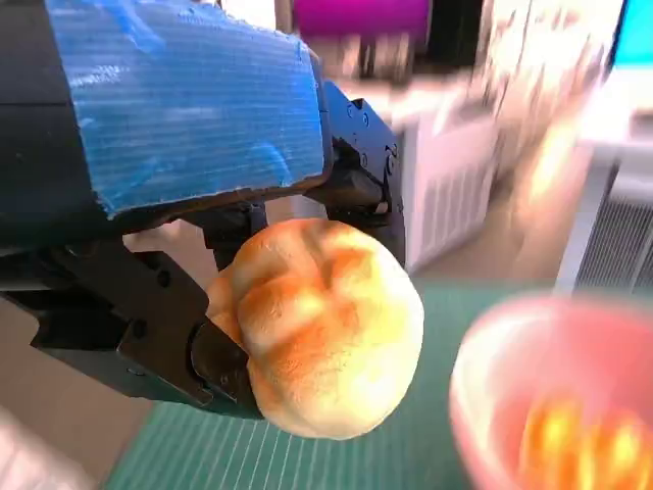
estimated depth of point 559,339: 28 cm
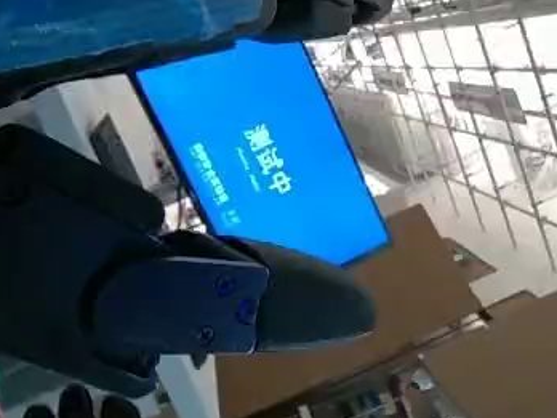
estimated depth of point 319,154: 128 cm
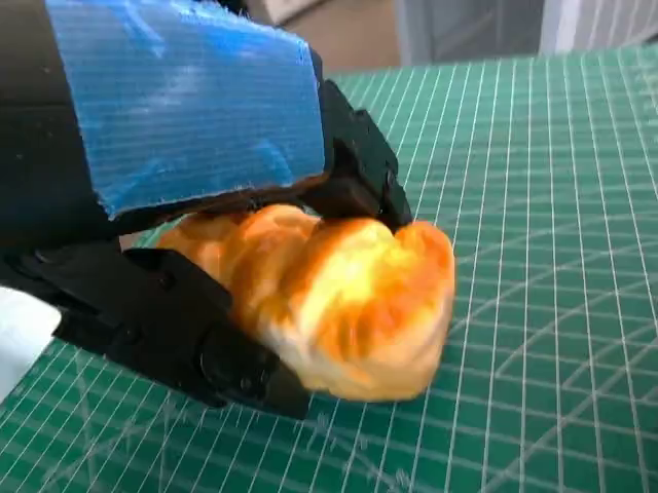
estimated depth of point 490,245: 17 cm
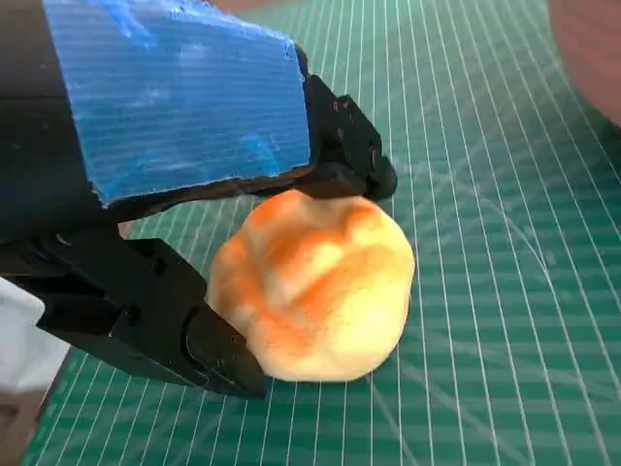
estimated depth of point 511,313: 14 cm
